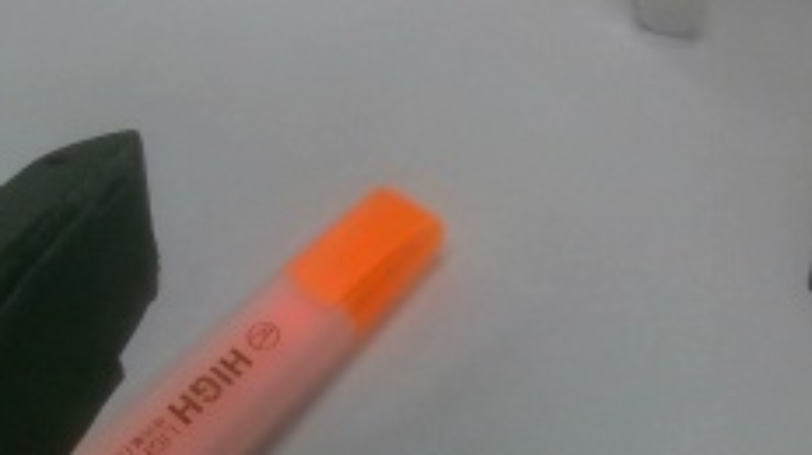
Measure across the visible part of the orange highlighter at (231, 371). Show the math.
True size: about 2.4 cm
Endpoints: (203, 343), (282, 422)
Size in pixels = sqrt((282 - 203)^2 + (422 - 343)^2) = 112 px
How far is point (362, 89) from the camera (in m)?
0.263
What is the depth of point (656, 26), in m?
0.304
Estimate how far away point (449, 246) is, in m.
0.213
